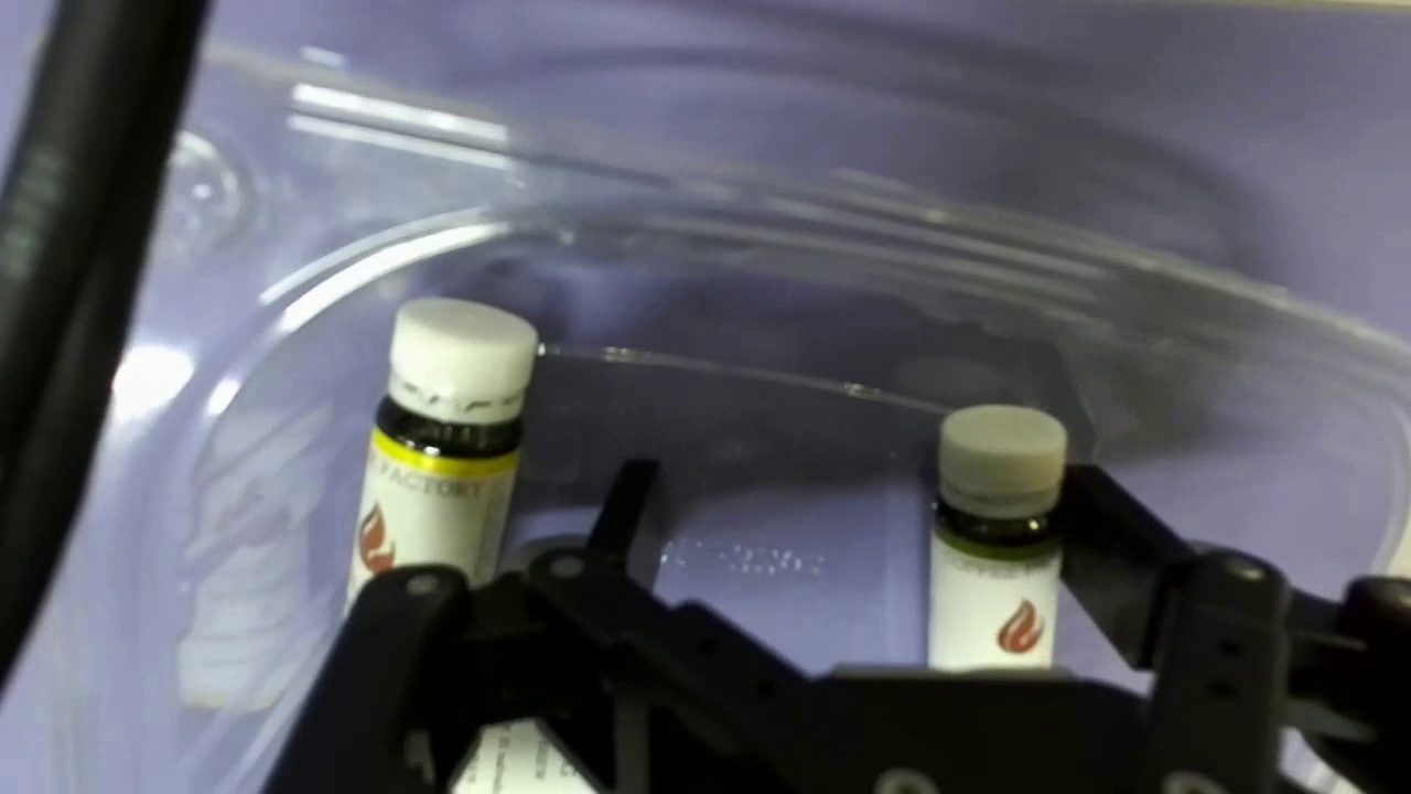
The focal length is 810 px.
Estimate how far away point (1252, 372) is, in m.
0.17
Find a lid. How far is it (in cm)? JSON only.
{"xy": [463, 343], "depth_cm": 12.3}
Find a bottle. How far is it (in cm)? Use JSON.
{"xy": [997, 555], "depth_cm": 14.9}
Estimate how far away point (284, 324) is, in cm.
13.8
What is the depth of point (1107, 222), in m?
0.15
